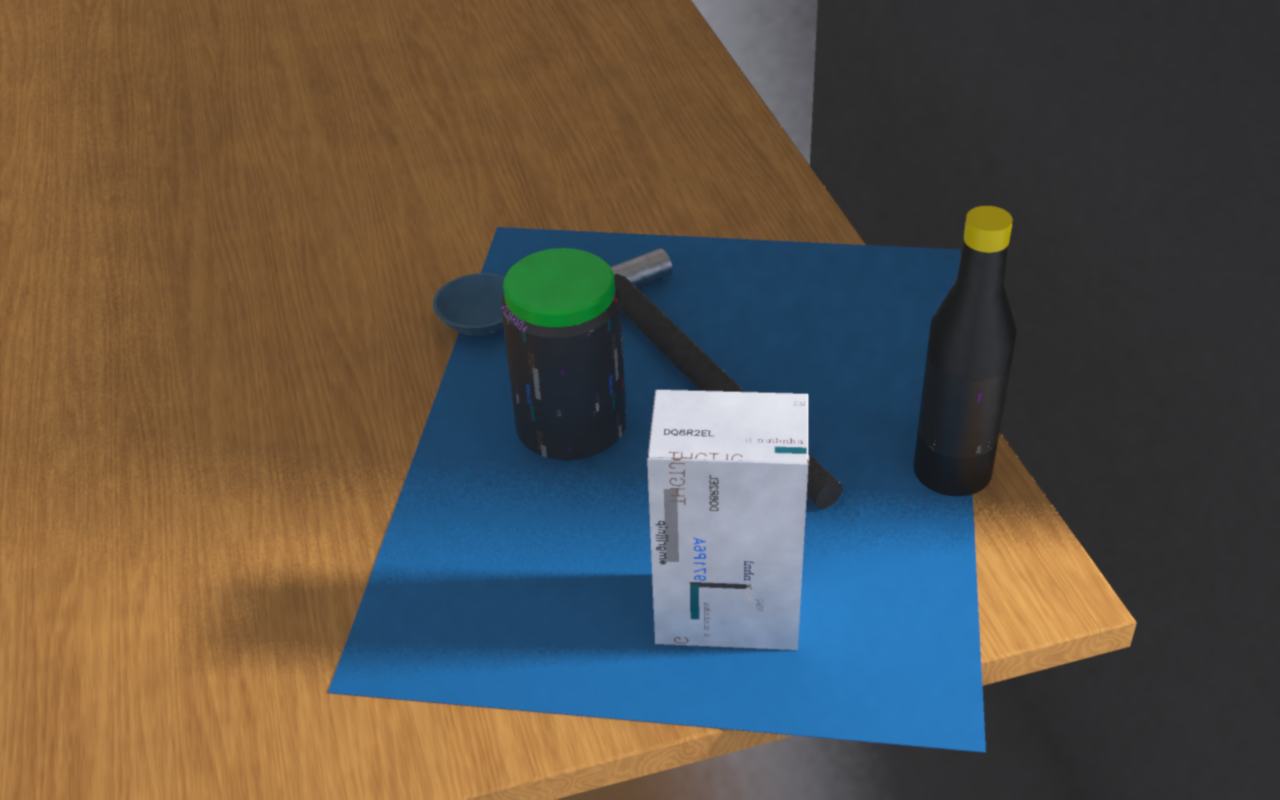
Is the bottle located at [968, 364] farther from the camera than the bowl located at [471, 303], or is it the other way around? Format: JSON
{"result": "bowl"}
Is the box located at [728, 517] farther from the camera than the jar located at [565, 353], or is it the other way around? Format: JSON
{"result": "jar"}
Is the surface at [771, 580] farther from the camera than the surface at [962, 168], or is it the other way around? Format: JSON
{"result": "surface at [962, 168]"}
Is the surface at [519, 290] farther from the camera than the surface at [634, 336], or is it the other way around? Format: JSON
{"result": "surface at [634, 336]"}
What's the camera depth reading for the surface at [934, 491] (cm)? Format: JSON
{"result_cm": 110.9}
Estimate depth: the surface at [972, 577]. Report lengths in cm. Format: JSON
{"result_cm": 104.3}
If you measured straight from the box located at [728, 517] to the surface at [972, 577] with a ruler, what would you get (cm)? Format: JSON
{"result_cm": 22.6}
